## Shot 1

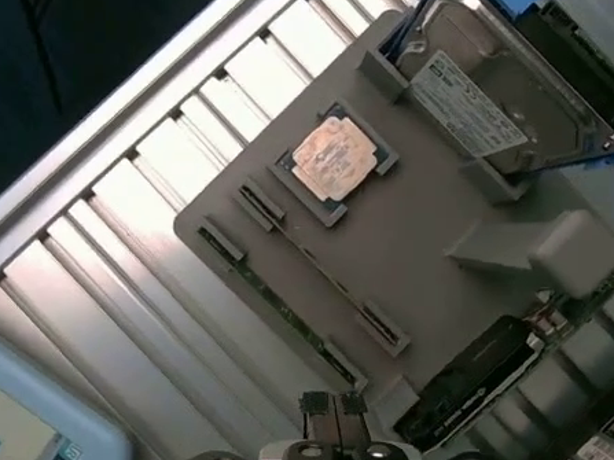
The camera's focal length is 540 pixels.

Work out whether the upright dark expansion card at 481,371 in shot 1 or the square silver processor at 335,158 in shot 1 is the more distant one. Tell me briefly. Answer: The square silver processor, it's more distant.
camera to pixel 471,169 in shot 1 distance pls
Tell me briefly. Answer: Pixel 471,169 in shot 1 sits about 339 millimetres away.
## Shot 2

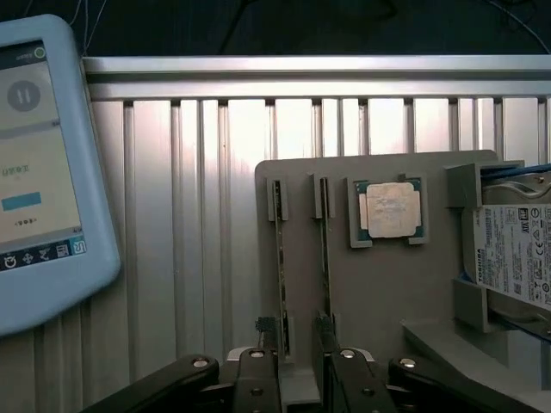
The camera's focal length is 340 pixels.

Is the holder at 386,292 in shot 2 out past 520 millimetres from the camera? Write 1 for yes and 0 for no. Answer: 0
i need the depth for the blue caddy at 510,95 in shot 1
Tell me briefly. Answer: Around 243 millimetres.
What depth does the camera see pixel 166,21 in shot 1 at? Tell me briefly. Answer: Looks like 1149 millimetres.
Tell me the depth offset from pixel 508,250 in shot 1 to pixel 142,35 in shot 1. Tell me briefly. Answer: 873 millimetres behind.
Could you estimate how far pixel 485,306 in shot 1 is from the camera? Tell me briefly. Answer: It's about 357 millimetres away.
